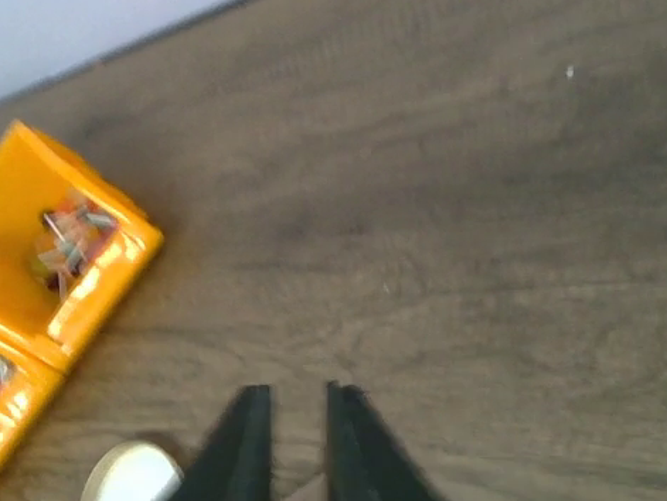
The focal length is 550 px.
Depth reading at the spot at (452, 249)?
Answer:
0.310 meters
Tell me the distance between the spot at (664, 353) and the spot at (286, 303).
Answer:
0.197 meters
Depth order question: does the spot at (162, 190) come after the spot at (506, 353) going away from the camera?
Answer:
yes
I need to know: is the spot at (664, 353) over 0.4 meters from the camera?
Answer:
no
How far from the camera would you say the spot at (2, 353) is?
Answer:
0.360 meters
